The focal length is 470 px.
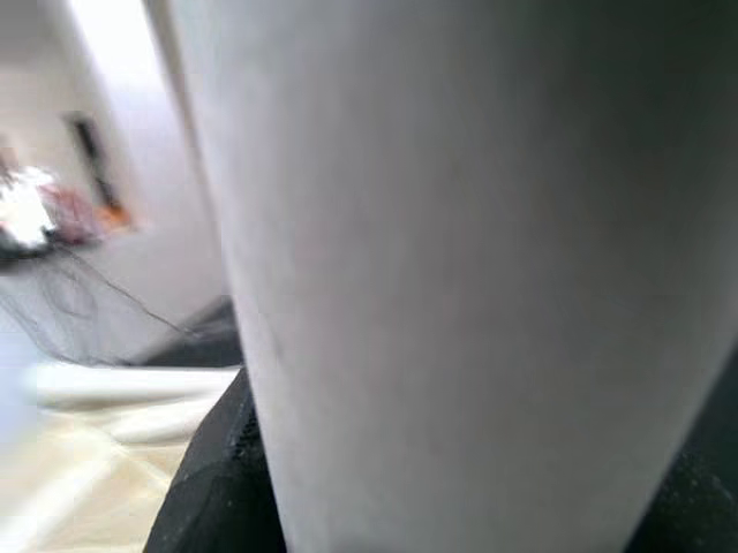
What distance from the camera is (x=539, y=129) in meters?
0.04

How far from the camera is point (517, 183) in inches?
1.73

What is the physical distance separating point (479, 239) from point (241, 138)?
0.03 m

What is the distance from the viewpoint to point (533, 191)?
4.4 centimetres

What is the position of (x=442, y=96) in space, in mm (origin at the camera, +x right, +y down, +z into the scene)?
(7, -16, 43)

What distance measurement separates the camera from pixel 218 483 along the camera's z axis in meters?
0.06

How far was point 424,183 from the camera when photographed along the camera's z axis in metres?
0.04

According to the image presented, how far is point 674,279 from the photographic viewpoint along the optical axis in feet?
0.16

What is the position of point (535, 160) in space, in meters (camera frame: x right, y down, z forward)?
(0.015, -0.010, 0.043)

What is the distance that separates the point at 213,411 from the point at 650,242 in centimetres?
6.3

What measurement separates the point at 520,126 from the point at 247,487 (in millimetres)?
55

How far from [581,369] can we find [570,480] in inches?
0.68

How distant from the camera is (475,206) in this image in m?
0.04

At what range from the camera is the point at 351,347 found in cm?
5.4

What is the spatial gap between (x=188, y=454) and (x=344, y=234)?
0.04m

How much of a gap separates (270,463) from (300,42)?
5.3 centimetres

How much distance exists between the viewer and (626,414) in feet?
0.18

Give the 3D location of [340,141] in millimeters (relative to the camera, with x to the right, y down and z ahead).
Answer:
(-3, -13, 47)
